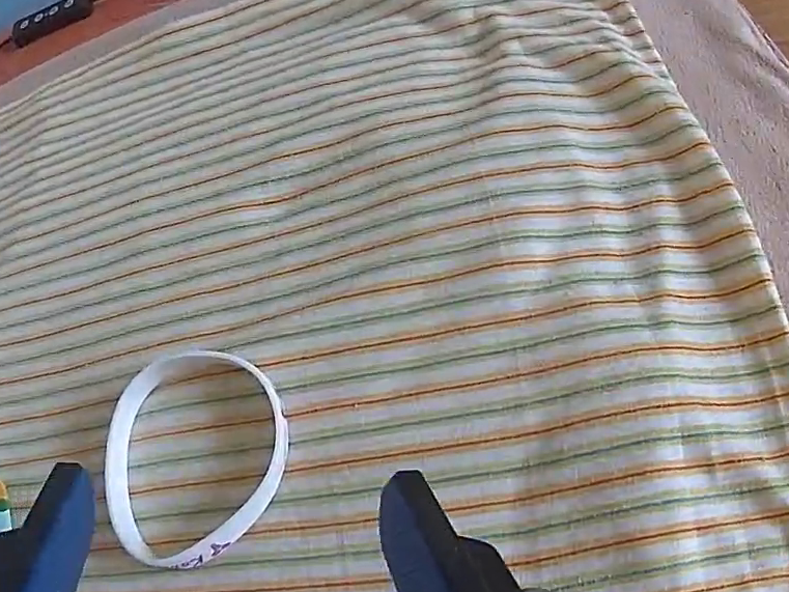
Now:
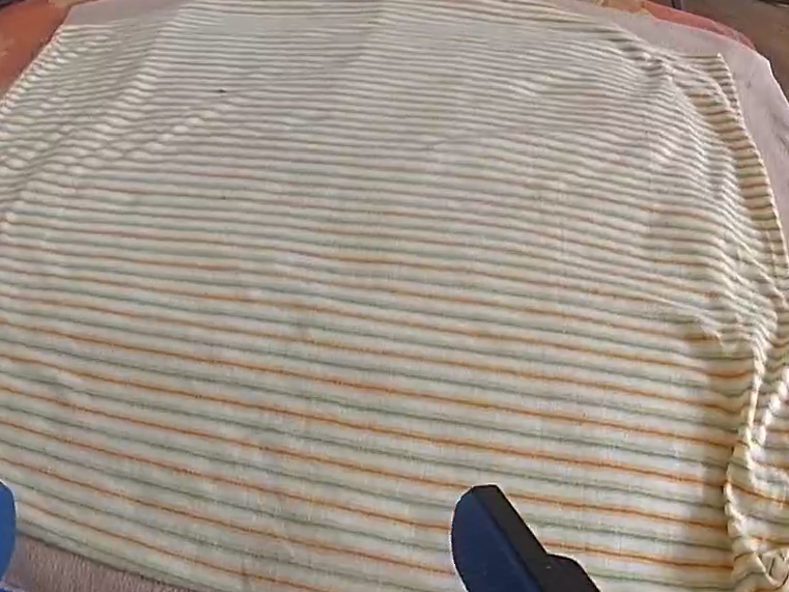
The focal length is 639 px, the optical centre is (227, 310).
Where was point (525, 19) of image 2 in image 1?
[251, 37]
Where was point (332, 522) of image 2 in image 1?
out of view
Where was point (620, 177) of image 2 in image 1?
[454, 365]
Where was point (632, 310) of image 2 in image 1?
out of view
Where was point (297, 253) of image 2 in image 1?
out of view
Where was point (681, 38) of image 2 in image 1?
out of view
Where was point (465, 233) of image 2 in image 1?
out of view
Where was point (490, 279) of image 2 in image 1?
out of view
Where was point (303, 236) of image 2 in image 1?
out of view
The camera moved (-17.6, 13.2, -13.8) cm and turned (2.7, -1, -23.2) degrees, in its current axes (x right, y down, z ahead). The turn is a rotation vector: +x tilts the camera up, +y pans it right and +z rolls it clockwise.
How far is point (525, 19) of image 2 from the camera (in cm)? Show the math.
Match in image 1: (251, 37)
Lens distortion: too large to triangulate
Depth ≈ 44.1 cm
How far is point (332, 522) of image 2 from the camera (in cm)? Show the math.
Match in image 1: out of view, so can't triangulate
Depth ≈ 24.0 cm
